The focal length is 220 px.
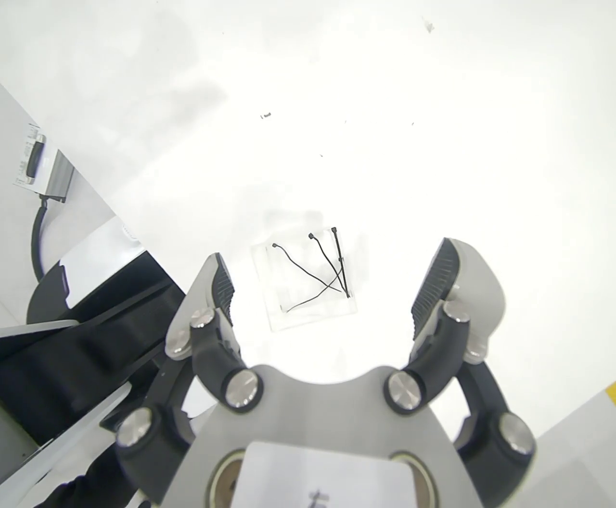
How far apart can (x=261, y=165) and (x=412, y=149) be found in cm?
18.0

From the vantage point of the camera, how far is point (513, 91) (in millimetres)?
246

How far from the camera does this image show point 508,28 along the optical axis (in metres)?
0.242

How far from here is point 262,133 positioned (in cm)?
25.2

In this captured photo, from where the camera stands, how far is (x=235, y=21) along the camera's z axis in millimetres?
243

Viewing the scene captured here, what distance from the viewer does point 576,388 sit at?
10.64 inches

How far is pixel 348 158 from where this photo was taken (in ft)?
0.831

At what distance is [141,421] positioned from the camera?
0.062m

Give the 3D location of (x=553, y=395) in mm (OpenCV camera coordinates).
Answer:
(289, 201, 272)

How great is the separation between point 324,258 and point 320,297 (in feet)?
0.164

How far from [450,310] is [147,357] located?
0.745 metres

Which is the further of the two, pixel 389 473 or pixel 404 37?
pixel 404 37

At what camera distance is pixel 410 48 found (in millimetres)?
246

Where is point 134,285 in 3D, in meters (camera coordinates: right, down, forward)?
(-0.534, 0.131, 0.595)

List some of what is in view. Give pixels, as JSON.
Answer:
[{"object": "clear shallow tray", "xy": [273, 283]}]

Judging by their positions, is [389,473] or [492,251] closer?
[389,473]

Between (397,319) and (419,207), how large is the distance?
14.1 cm
